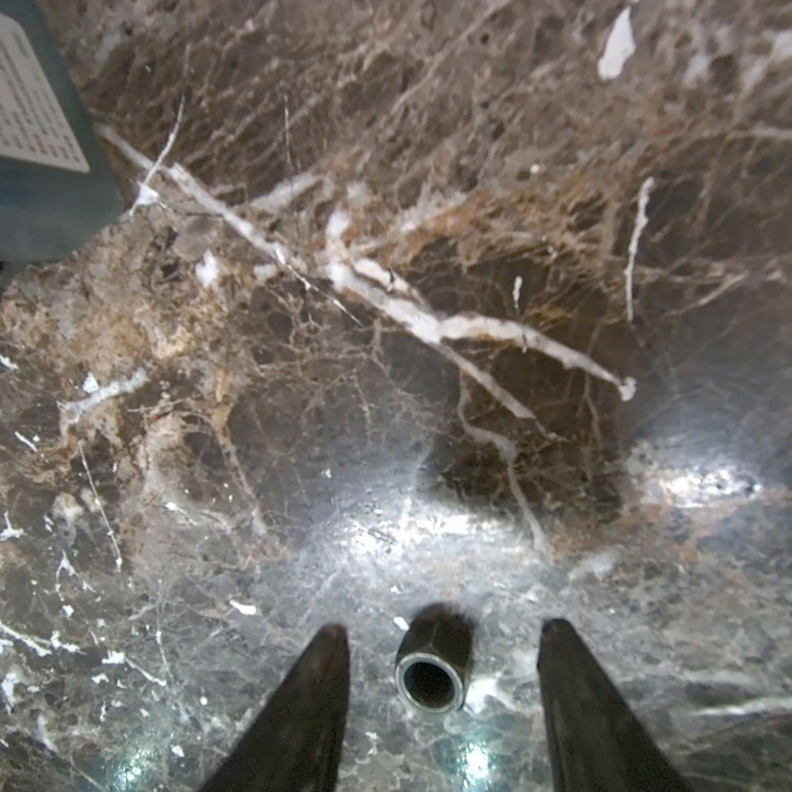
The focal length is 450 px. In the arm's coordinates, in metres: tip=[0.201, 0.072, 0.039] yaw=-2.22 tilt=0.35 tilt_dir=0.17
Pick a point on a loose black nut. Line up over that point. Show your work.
Loose black nut: pixel (434, 664)
Going straight down, the gripper lands at: (476, 558)
Error right in the image ≈ -0.008 m
Error up in the image ≈ -0.025 m
Image right, in the arm's axes = (cos(yaw), sin(yaw)) = (cos(-2.22), sin(-2.22)) = (-0.605, -0.797)
Image up, in the arm's axes = (-sin(yaw), cos(yaw)) = (0.797, -0.605)
Move = error right × image right + error up × image up = -0.008 × (-0.605, -0.797) + (-0.025) × (0.797, -0.605) = (-0.015, 0.022) m
New position = tip + move = (0.201, 0.072) + (-0.015, 0.022) = (0.186, 0.094) m
Length of the move = √((-0.015)² + 0.022²) = 0.027 m
Already lined up (within 0.02 m)? 0.027 ≥ 0.02, so no
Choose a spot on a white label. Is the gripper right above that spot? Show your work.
White label: pixel (12, 90)
Going straight down, the gripper lands at: (476, 558)
Error right in the image ≈ -0.103 m
Error up in the image ≈ 0.109 m
Image right, in the arm's axes = (cos(yaw), sin(yaw)) = (cos(-2.22), sin(-2.22)) = (-0.605, -0.797)
Image up, in the arm's axes = (-sin(yaw), cos(yaw)) = (0.797, -0.605)
Move = error right × image right + error up × image up = -0.103 × (-0.605, -0.797) + 0.109 × (0.797, -0.605) = (0.149, 0.016) m
New position = tip + move = (0.201, 0.072) + (0.149, 0.016) = (0.350, 0.088) m
Length of the move = √(0.149² + 0.016²) = 0.150 m
Lined up (within 0.02 m)? 0.150 ≥ 0.02, so no
